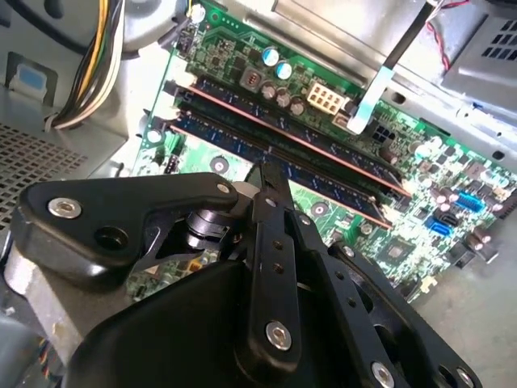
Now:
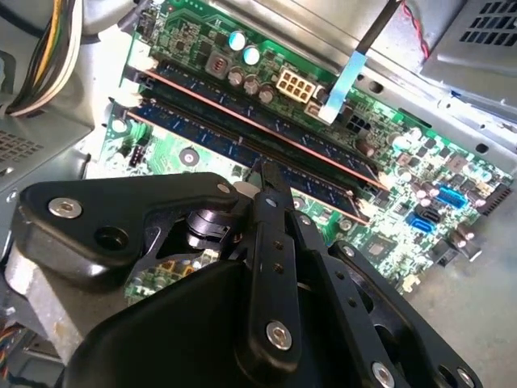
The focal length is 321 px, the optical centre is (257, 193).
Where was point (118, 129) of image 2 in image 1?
[153, 139]
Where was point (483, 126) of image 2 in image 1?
[499, 134]
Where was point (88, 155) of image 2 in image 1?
[121, 164]
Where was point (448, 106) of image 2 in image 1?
[466, 115]
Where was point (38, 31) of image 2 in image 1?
[82, 48]
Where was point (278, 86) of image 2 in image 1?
[309, 99]
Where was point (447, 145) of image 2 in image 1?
[466, 152]
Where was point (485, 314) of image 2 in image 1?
[504, 314]
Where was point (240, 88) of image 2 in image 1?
[273, 101]
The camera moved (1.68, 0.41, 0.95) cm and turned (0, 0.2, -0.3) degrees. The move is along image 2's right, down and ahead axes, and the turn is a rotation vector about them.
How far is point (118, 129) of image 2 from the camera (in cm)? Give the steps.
Match in image 1: (153, 139)
Lens distortion: small
With the camera's turn undone = (153, 139) rotated by (0, -0.2, 0.3) degrees = (152, 138)
Disparity in x = 152 - 118 = 34 px
Pixels from centre = 152 - 257 = -105 px
Depth = (focal length × move right - pixels from centre × move ahead) / disparity = (321 × 1.68 - (-105) × 0.95) / 34 = (539.28 - (-99.75)) / 34 = 639.03 / 34 = 18.8 cm
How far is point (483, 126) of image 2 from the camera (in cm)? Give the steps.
Match in image 1: (499, 134)
Lens distortion: small
With the camera's turn undone = (499, 134) rotated by (0, -0.2, 0.3) degrees = (498, 135)
Disparity in x = 498 - 483 = 15 px
Pixels from centre = 498 - 257 = 241 px
Depth = (focal length × move right - pixels from centre × move ahead) / disparity = (321 × 1.68 - 241 × 0.95) / 15 = (539.28 - 228.95) / 15 = 310.33 / 15 = 20.7 cm
